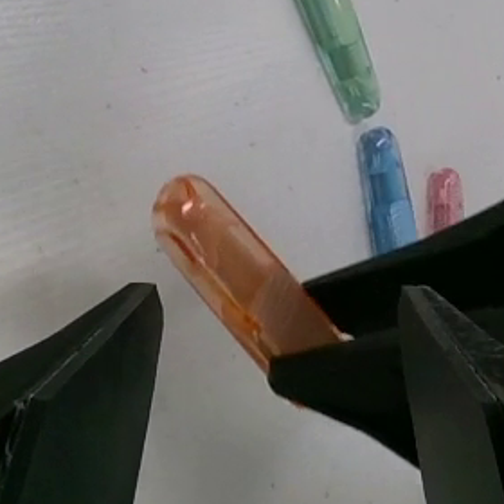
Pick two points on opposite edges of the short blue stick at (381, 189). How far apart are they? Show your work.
Physical size ≈ 2.2 cm
Opposite edges: (363, 193), (407, 185)
Size in pixels = sqrt((407 - 363)^2 + (193 - 185)^2) = 45 px
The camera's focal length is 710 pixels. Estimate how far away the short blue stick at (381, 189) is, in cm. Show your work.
Depth = focal length * physical size / size in pixels = 710 * 2.2 / 45 = 34.7 cm
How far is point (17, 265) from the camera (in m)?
0.206
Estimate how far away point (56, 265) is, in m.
0.216
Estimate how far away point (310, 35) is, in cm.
32.1
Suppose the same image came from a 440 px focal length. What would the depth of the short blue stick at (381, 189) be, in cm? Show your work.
Depth = focal length * physical size / size in pixels = 440 * 2.2 / 45 = 21.5 cm
